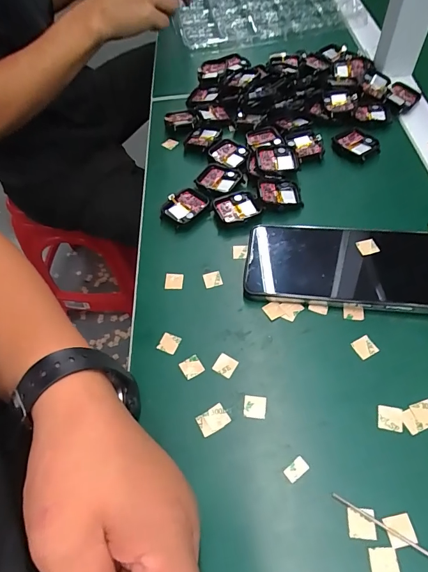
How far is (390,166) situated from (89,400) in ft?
1.222

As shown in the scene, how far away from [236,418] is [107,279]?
3.459 feet

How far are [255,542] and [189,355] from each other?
129mm

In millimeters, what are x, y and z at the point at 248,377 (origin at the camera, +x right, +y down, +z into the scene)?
(26, 69, 280)

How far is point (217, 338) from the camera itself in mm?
298

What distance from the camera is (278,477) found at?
24.0cm

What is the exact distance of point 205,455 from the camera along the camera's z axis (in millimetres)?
251

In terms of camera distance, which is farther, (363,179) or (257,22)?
(257,22)

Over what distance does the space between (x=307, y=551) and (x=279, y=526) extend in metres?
0.020

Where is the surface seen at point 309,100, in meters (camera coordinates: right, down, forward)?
(0.115, -0.223, 0.446)

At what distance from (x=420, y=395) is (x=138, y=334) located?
0.215 m

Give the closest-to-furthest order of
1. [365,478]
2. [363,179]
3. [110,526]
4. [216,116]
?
1. [110,526]
2. [365,478]
3. [363,179]
4. [216,116]

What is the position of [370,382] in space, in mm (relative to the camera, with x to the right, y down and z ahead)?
(113, 70, 269)

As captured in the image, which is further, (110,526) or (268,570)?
(268,570)

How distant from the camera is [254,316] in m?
0.309

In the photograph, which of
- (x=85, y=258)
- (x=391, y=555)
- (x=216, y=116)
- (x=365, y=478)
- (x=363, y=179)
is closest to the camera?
(x=391, y=555)

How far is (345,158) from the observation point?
1.331 ft

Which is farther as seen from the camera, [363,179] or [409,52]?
[409,52]

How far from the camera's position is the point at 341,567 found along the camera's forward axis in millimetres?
212

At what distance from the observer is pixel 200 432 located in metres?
0.259

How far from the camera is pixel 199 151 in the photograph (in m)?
0.420

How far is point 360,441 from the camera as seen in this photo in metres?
0.248

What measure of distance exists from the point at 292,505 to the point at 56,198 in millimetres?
644
